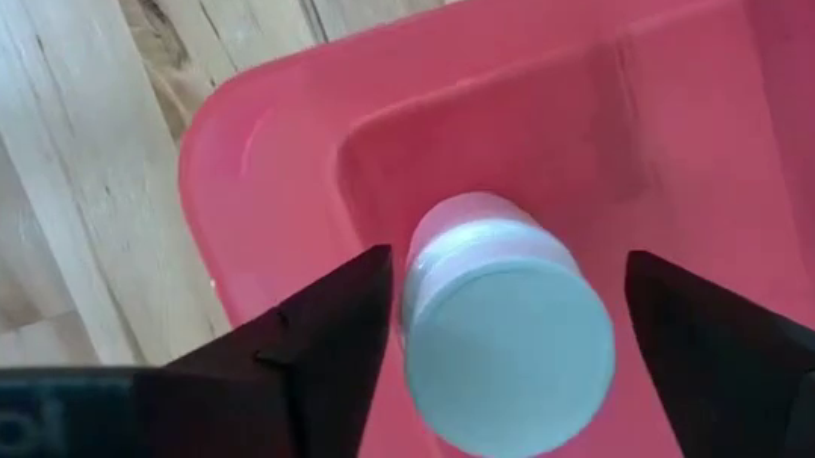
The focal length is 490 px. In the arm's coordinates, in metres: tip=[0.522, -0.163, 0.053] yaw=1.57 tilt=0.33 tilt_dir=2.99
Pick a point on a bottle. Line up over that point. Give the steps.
Bottle: at (507, 330)
Going straight down, the gripper lands at: (519, 275)
Offset right in the picture ≈ -0.006 m
Offset up in the picture ≈ -0.003 m
Picture right, in the arm's axes = (cos(yaw), sin(yaw)) = (cos(1.57), sin(1.57)) = (0.001, 1.000)
Picture up, in the arm's axes = (-sin(yaw), cos(yaw)) = (-1.000, 0.001)
Move = offset right × picture right + offset up × picture up = -0.006 × (0.001, 1.000) + (-0.003) × (-1.000, 0.001) = (0.003, -0.006) m
New position = tip + move = (0.522, -0.163) + (0.003, -0.006) = (0.525, -0.169) m
Distance to move = √(0.003² + (-0.006)²) = 0.007 m
Already lined up (within 0.02 m)? 0.007 < 0.02, so yes
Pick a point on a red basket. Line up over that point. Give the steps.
Red basket: at (712, 94)
Going straight down, the gripper lands at: (519, 275)
Offset right in the picture ≈ 0.068 m
Offset up in the picture ≈ 0.048 m
Picture right, in the arm's axes = (cos(yaw), sin(yaw)) = (cos(1.57), sin(1.57)) = (0.001, 1.000)
Picture up, in the arm's axes = (-sin(yaw), cos(yaw)) = (-1.000, 0.001)
Move = offset right × picture right + offset up × picture up = 0.068 × (0.001, 1.000) + 0.048 × (-1.000, 0.001) = (-0.048, 0.068) m
New position = tip + move = (0.522, -0.163) + (-0.048, 0.068) = (0.474, -0.095) m
Distance to move = √((-0.048)² + 0.068²) = 0.083 m
Already lined up (within 0.02 m)? 0.083 ≥ 0.02, so no
